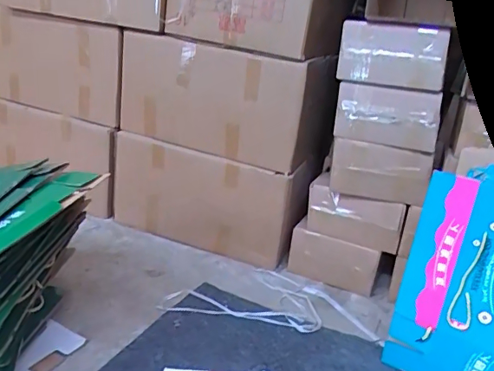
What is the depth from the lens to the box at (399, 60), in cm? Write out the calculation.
Opposite edges: (339, 49), (446, 61)
Real size across the view ≈ 27.6 cm
Apparent size = √((446 - 339)² + (61 - 49)²) = 108 px
Focal length ≈ 490 px
Depth = focal length × real size / apparent size = 490 × 27.6 / 108 = 125.2 cm
